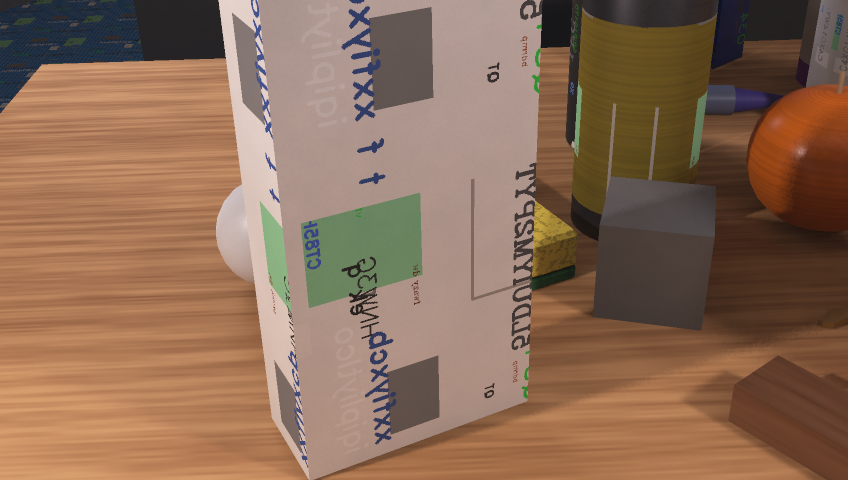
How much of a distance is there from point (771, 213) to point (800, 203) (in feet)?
0.143

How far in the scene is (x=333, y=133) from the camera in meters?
0.291

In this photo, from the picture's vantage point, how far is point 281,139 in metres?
0.284

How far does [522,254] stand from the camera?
0.347m

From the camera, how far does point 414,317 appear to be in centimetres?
33.7

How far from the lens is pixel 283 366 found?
34.0 centimetres

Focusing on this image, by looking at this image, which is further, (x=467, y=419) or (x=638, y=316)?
(x=638, y=316)

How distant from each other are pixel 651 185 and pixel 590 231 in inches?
2.25

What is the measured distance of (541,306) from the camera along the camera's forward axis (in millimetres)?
439

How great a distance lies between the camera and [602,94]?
451 mm

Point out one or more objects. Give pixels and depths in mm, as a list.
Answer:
- block (655, 252): 408 mm

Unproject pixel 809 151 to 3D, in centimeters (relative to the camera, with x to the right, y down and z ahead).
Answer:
(17.4, -4.0, 45.3)

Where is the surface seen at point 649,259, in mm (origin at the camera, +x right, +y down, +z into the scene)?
(92, 8, 410)

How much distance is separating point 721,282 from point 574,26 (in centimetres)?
16.9

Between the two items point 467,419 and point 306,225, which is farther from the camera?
point 467,419

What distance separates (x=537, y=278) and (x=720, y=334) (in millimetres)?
82

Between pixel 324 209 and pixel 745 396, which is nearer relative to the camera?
pixel 324 209

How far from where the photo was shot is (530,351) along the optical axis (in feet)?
1.347
